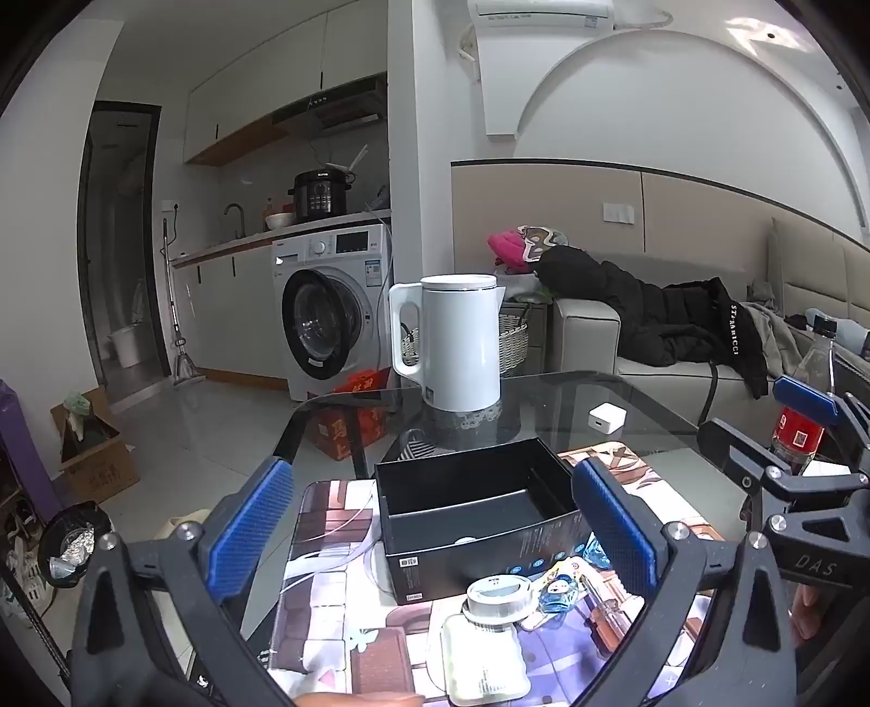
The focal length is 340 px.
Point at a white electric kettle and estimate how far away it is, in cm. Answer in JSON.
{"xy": [454, 371], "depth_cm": 55.7}
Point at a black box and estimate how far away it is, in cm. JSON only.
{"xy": [505, 497], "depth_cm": 34.5}
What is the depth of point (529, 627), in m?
0.188
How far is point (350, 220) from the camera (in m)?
1.325
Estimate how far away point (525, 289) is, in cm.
134.1
